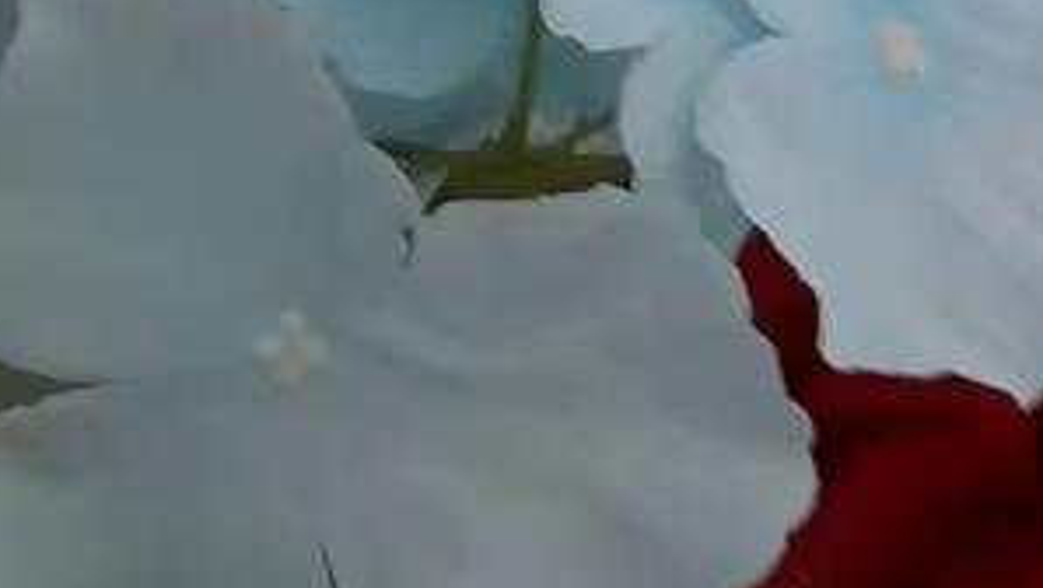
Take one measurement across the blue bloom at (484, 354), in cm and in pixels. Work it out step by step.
Real size ≈ 5.1 cm
Endpoints: (28, 367), (766, 346)
Size in pixels = sqrt((766 - 28)^2 + (367 - 346)^2) = 738 px
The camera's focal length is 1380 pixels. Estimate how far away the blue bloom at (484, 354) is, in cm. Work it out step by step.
Distance from the camera = focal length * real size / size in pixels = 1380 * 5.1 / 738 = 9.5 cm
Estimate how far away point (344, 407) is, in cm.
9.7
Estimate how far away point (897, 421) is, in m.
0.15
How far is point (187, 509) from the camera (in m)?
0.10
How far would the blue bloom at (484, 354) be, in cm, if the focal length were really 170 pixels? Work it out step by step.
Distance from the camera = focal length * real size / size in pixels = 170 * 5.1 / 738 = 1.2 cm
